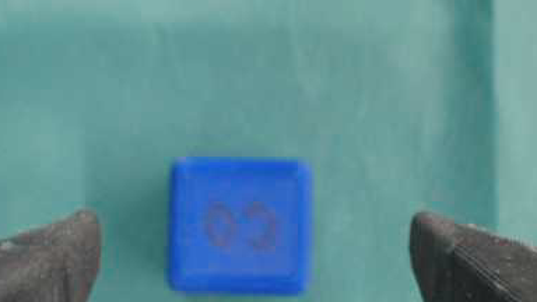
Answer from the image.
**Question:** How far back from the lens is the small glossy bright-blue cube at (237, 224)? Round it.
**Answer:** approximately 0.25 meters

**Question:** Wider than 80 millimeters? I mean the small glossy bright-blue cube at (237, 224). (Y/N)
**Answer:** N

